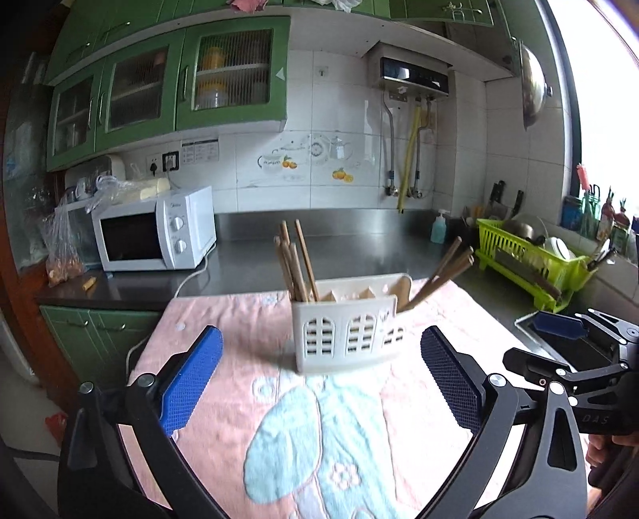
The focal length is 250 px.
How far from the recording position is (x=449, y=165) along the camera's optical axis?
1034mm

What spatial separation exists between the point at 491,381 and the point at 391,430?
0.946 ft

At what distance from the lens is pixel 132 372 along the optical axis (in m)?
0.314

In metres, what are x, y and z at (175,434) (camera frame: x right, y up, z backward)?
(-0.204, -0.247, -0.230)

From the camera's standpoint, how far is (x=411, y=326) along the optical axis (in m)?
0.491

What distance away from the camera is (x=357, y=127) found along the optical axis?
1.012 meters

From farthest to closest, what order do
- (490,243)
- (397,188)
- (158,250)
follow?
(397,188)
(490,243)
(158,250)

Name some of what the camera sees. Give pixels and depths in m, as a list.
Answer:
- steel counter [359,236]: 1.159 m
- green dish rack [531,260]: 0.563 m
- white microwave [156,236]: 0.674 m
- white plastic utensil holder [347,335]: 0.349 m
- soap bottle [438,227]: 1.071 m

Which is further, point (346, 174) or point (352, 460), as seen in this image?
point (346, 174)

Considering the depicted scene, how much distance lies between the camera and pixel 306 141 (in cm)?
100.3

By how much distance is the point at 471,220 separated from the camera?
40.14 inches

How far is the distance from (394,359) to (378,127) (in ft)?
3.342

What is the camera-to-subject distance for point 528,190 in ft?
2.570

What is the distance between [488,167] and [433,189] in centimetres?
34.2

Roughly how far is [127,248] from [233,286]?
454 mm

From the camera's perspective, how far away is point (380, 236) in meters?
1.166

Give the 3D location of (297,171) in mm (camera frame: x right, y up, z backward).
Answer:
(-110, 388, -1048)

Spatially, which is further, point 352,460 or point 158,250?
point 158,250
